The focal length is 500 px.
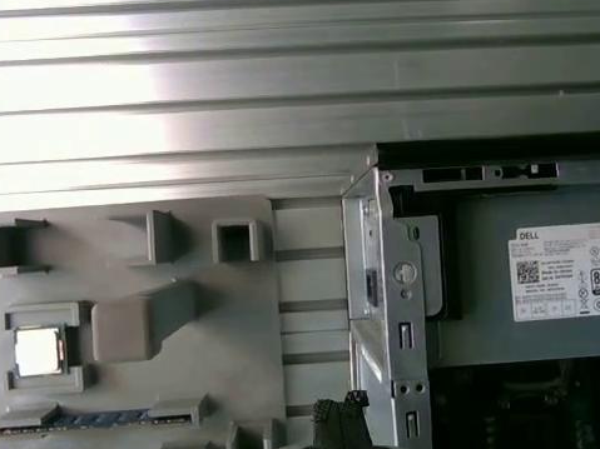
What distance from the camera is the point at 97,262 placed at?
0.375 meters

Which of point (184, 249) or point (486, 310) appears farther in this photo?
point (184, 249)

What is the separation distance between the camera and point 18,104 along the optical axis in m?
0.386

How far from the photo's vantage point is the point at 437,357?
0.733 feet

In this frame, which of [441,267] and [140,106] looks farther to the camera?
[140,106]

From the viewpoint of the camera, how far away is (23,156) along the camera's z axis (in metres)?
0.385

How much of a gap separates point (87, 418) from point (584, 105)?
0.450 meters

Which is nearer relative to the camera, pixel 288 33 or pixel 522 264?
pixel 522 264

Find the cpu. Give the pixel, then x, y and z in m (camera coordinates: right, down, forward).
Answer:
(38, 352), at (-0.189, 0.092, 0.358)

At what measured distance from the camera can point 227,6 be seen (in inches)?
15.36

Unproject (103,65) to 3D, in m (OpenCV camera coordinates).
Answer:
(-0.153, -0.124, 0.388)

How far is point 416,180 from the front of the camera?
0.217m

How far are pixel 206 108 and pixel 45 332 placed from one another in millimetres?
204

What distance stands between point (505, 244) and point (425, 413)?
84mm

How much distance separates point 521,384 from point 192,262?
0.854 ft

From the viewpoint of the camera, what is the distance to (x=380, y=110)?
38.8 cm

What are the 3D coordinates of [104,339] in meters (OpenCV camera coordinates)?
(-0.092, 0.054, 0.235)

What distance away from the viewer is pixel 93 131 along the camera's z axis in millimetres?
386
